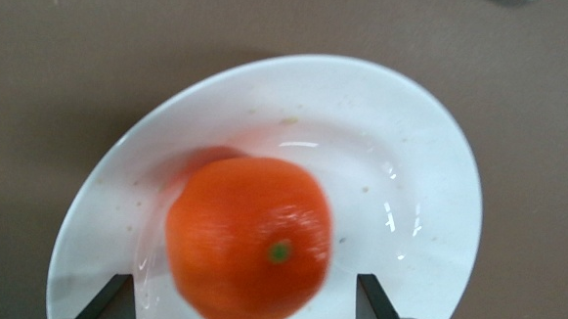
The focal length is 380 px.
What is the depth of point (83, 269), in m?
0.163
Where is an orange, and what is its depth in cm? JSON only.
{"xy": [248, 228], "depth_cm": 14.2}
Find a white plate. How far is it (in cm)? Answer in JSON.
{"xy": [389, 157], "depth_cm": 20.5}
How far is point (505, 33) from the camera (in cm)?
23.1
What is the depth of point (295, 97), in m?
0.172
